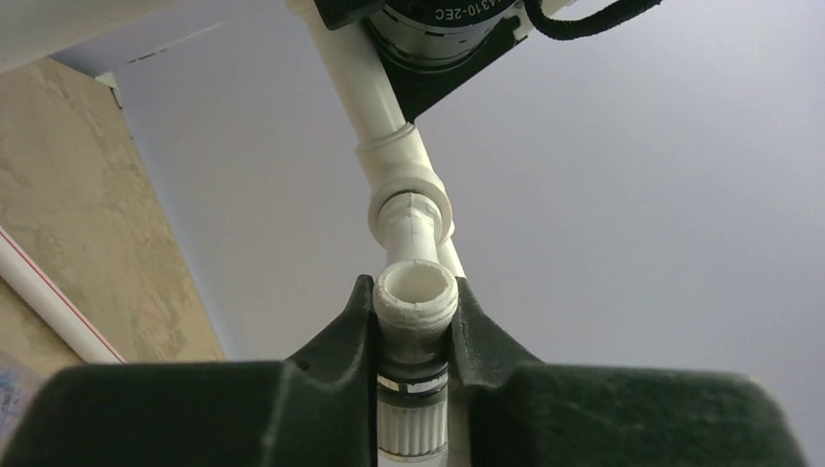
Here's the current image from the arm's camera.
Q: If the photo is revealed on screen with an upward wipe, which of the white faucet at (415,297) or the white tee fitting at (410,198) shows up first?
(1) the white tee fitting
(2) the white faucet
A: (2)
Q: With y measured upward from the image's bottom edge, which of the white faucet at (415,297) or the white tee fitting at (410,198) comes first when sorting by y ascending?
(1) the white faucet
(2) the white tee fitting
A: (1)
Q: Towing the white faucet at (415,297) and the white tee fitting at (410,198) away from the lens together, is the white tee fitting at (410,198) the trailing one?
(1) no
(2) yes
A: (1)
